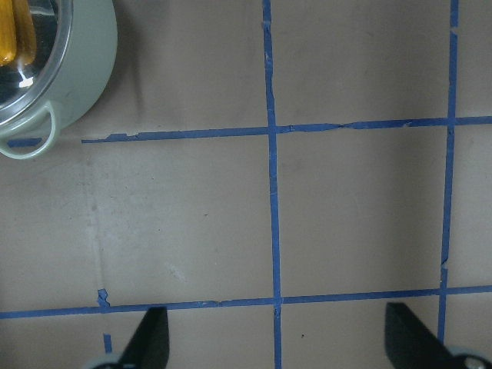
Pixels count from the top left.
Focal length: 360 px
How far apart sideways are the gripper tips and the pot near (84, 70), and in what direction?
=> Left by 179 mm
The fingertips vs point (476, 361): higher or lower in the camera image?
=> Higher
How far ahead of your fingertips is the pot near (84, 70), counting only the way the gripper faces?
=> 216 mm
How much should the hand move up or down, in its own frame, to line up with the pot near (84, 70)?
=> Up by 155 mm
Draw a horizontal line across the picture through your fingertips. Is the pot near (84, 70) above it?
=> Yes
